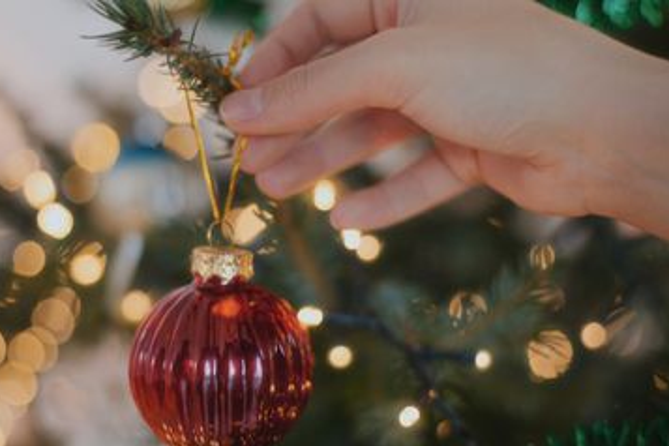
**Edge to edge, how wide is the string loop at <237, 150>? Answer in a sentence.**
To fit around the string loop at <237, 150>, the fingers should spread 16 mm.

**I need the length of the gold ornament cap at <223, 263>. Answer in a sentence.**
The span of the gold ornament cap at <223, 263> along its longest direction is 21 mm.

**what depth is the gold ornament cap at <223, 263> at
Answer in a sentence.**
The depth of the gold ornament cap at <223, 263> is 440 mm.

